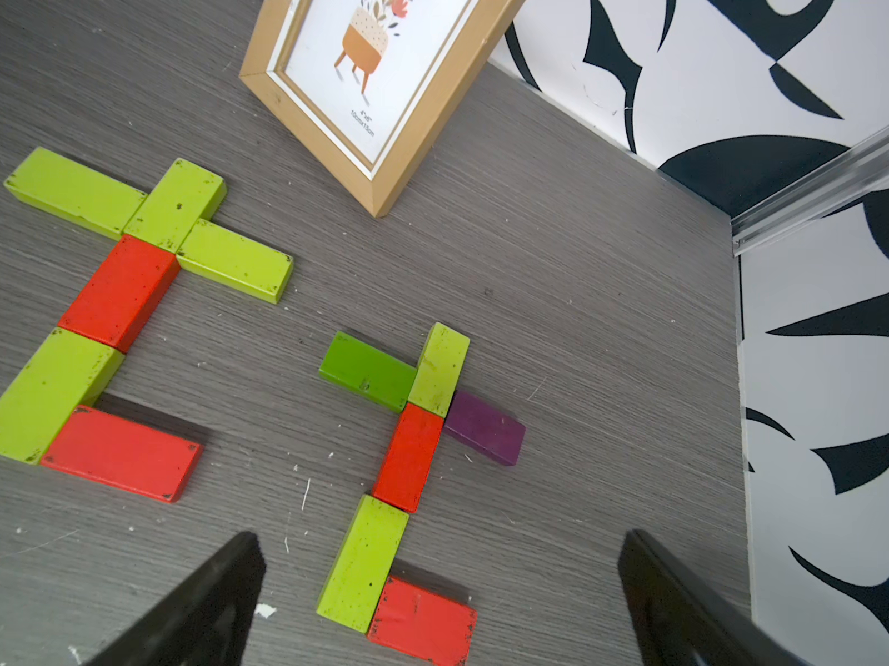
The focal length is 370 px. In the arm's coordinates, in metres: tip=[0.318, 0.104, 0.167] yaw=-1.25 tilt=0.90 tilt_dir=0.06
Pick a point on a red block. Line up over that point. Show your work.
Red block: pixel (106, 449)
Going straight down, the gripper lands at: (374, 522)
Offset right in the picture ≈ -0.138 m
Offset up in the picture ≈ 0.031 m
Picture right, in the arm's axes = (cos(yaw), sin(yaw)) = (cos(-1.25), sin(-1.25)) = (0.315, -0.949)
Picture up, in the arm's axes = (-sin(yaw), cos(yaw)) = (0.949, 0.315)
Move = offset right × picture right + offset up × picture up = -0.138 × (0.315, -0.949) + 0.031 × (0.949, 0.315) = (-0.014, 0.141) m
Target = tip + move = (0.318, 0.104) + (-0.014, 0.141) = (0.304, 0.245) m
Distance to move = √((-0.014)² + 0.141²) = 0.142 m
Lined up before the move (within 0.02 m)? 0.142 ≥ 0.02, so no
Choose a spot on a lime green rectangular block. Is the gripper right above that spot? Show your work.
Lime green rectangular block: pixel (354, 584)
Going straight down, the gripper lands at: (374, 522)
Offset right in the picture ≈ -0.009 m
Offset up in the picture ≈ -0.030 m
Picture right, in the arm's axes = (cos(yaw), sin(yaw)) = (cos(-1.25), sin(-1.25)) = (0.315, -0.949)
Picture up, in the arm's axes = (-sin(yaw), cos(yaw)) = (0.949, 0.315)
Move = offset right × picture right + offset up × picture up = -0.009 × (0.315, -0.949) + (-0.030) × (0.949, 0.315) = (-0.031, -0.001) m
Target = tip + move = (0.318, 0.104) + (-0.031, -0.001) = (0.287, 0.103) m
Distance to move = √((-0.031)² + (-0.001)²) = 0.031 m
Lined up (within 0.02 m)? 0.031 ≥ 0.02, so no
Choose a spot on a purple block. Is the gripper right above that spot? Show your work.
Purple block: pixel (484, 428)
Going straight down, the gripper lands at: (374, 522)
Offset right in the picture ≈ 0.072 m
Offset up in the picture ≈ 0.055 m
Picture right, in the arm's axes = (cos(yaw), sin(yaw)) = (cos(-1.25), sin(-1.25)) = (0.315, -0.949)
Picture up, in the arm's axes = (-sin(yaw), cos(yaw)) = (0.949, 0.315)
Move = offset right × picture right + offset up × picture up = 0.072 × (0.315, -0.949) + 0.055 × (0.949, 0.315) = (0.075, -0.051) m
Target = tip + move = (0.318, 0.104) + (0.075, -0.051) = (0.393, 0.053) m
Distance to move = √(0.075² + (-0.051)²) = 0.091 m
Lined up (within 0.02 m)? 0.091 ≥ 0.02, so no
